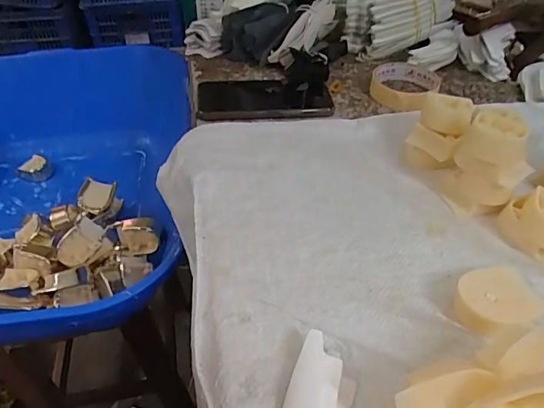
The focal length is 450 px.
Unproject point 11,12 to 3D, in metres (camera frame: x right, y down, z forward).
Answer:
(-0.985, -0.722, 1.712)

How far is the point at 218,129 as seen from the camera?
0.509 meters

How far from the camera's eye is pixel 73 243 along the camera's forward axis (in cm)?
58.6

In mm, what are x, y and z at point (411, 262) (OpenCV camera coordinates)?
(119, 50, 387)

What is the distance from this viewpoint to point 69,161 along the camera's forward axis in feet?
2.922

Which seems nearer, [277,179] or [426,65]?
[277,179]

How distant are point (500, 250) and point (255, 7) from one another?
46.2 centimetres

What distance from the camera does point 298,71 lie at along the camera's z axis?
0.623m

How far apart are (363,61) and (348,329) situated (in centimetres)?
46.7

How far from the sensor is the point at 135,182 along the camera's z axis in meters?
0.840

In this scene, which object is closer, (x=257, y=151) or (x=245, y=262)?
(x=245, y=262)

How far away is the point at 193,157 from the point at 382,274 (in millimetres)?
224

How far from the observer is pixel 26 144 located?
2.862 ft

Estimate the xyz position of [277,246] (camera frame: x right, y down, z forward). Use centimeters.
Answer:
(0.5, 3.7, 39.5)

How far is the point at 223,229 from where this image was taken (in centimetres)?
40.7

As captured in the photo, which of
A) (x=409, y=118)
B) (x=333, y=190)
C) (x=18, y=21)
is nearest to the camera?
(x=333, y=190)

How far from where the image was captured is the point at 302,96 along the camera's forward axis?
65.9cm

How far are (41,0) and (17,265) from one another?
56.99 inches

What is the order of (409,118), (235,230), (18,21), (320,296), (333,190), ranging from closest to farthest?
(320,296) < (235,230) < (333,190) < (409,118) < (18,21)

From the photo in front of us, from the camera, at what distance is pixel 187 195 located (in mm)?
450

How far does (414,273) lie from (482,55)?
0.417 metres

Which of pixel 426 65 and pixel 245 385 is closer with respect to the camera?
pixel 245 385

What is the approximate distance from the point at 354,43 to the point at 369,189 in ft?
1.138
